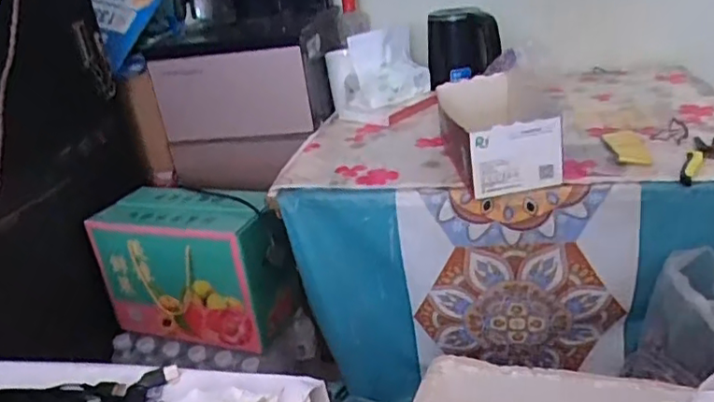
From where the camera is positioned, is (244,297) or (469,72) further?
(469,72)

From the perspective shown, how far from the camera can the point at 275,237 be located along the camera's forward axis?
3.304 ft

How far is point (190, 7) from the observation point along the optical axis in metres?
1.176

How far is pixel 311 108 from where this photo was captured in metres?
1.133

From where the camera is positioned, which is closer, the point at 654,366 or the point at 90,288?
the point at 654,366

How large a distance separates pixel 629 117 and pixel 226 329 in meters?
0.772

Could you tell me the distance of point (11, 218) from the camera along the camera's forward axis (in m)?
1.003

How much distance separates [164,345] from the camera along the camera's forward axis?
3.640ft

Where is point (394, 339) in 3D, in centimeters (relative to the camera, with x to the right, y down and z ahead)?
(5.9, 21.7, 95.7)

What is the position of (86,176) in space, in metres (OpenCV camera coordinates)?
(-0.486, -0.044, 1.099)

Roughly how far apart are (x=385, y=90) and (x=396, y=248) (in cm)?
37.3

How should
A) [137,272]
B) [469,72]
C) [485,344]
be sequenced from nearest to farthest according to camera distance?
[485,344], [137,272], [469,72]

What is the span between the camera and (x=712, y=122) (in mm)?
947

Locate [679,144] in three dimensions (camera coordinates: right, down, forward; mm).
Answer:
(464, -81, 880)

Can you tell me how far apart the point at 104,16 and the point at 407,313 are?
0.850 meters

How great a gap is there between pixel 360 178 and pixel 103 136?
51.9 cm

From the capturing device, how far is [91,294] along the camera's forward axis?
1.107m

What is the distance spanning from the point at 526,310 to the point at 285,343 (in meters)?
0.465

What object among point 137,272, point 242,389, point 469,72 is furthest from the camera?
point 469,72

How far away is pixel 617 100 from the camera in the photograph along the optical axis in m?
1.110

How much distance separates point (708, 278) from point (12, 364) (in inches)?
32.74

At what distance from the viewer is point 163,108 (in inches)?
46.23

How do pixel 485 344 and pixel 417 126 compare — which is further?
pixel 417 126
